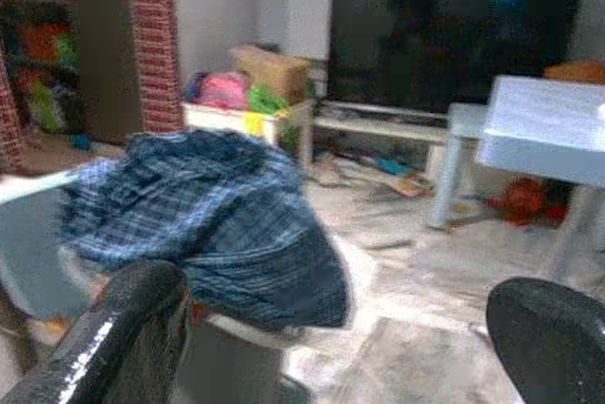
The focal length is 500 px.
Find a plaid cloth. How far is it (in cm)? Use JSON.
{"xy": [211, 202], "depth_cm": 50.2}
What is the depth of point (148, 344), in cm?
7.7
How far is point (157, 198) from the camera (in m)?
0.518
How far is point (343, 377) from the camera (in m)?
1.274
